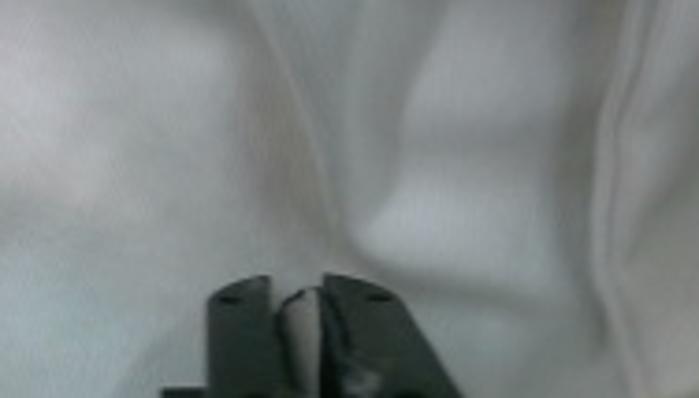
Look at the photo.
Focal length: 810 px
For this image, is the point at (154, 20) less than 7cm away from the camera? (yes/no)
No
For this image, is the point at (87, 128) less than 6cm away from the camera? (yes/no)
No
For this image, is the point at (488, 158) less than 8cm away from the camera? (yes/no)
No
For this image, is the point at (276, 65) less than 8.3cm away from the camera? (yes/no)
No
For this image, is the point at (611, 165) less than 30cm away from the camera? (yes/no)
Yes
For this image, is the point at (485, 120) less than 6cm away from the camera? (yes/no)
No
